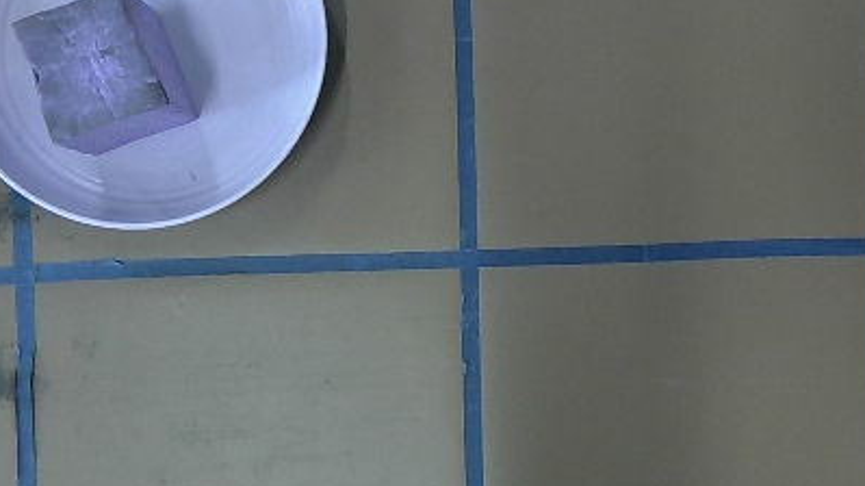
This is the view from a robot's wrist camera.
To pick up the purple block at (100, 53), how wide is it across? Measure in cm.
6.9

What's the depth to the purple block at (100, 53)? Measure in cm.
48.4

